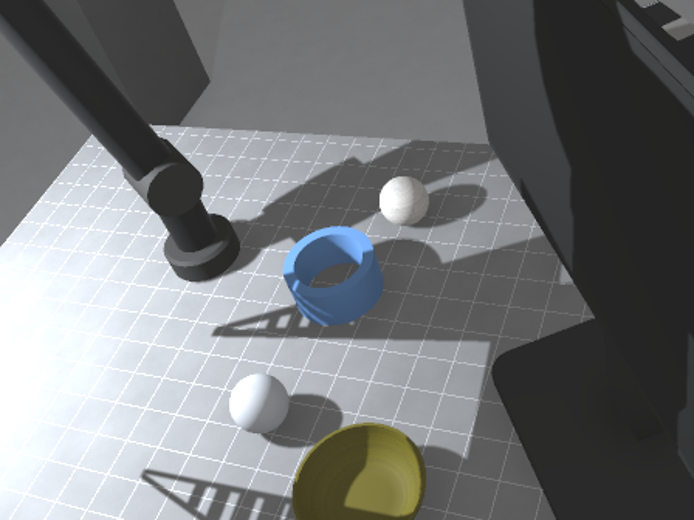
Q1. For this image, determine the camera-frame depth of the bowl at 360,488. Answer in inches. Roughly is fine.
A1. 31 in

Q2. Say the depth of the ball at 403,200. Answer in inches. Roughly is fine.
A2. 37 in

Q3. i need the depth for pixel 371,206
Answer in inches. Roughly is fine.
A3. 40 in

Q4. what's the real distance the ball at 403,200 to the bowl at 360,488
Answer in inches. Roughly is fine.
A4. 13 in

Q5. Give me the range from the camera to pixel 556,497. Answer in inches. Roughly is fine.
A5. 28 in

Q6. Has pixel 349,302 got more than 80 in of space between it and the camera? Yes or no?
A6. no

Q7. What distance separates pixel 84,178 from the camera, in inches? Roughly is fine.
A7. 48 in

